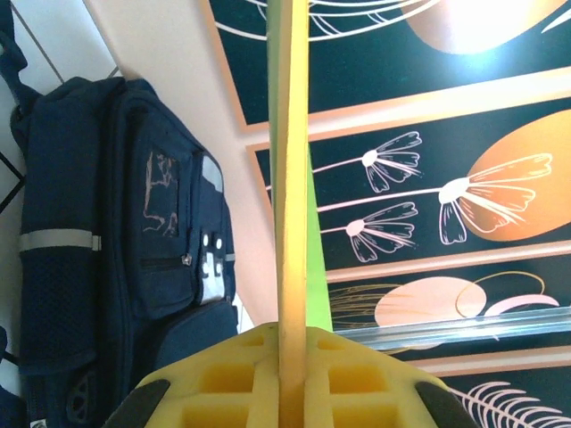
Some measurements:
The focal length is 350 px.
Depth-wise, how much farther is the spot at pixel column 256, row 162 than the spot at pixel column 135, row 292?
Estimated 264 mm.
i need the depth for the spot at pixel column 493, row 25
393 mm.
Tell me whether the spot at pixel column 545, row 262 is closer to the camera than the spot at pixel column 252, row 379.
no
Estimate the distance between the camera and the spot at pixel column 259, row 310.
The depth is 785 mm.
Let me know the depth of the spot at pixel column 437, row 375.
I'd say 809 mm.
